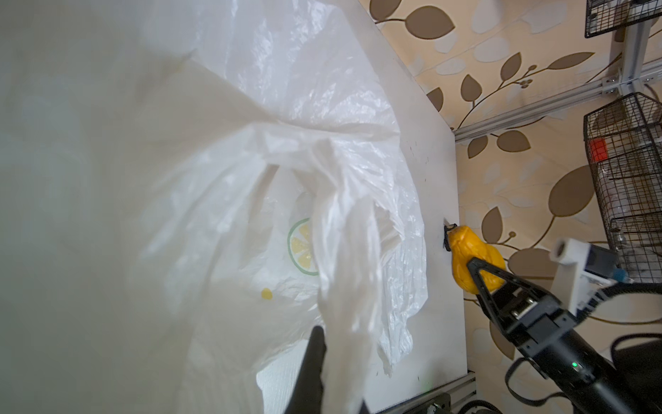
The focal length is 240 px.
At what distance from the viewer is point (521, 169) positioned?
0.729 m

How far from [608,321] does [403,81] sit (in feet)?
2.297

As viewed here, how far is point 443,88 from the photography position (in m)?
0.708

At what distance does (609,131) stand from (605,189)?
0.127 metres

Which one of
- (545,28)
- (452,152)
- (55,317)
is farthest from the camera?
(452,152)

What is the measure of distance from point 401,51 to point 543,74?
38.8 cm

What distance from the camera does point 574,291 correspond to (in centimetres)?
27.4

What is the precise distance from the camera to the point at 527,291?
11.07 inches

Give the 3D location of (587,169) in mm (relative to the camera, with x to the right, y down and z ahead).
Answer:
(672, -91, 627)

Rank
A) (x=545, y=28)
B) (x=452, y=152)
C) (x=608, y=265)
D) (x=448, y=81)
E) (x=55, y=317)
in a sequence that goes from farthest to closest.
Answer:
(x=452, y=152) → (x=448, y=81) → (x=545, y=28) → (x=608, y=265) → (x=55, y=317)

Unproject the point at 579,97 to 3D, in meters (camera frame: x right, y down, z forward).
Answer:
(0.686, -0.285, 0.660)

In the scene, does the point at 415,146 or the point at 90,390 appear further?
the point at 415,146

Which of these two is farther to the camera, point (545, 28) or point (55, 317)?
point (545, 28)

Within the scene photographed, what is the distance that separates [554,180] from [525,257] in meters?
0.217

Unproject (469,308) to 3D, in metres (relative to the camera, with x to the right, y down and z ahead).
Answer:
(0.417, 0.286, 0.719)

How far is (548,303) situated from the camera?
10.52 inches

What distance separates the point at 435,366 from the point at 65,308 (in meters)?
0.596

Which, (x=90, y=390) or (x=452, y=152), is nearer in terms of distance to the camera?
(x=90, y=390)

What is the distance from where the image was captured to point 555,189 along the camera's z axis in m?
0.663

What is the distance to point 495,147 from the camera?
79.7cm

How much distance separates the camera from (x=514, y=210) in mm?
716

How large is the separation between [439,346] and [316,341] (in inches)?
22.71

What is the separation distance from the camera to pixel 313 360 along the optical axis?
0.075m
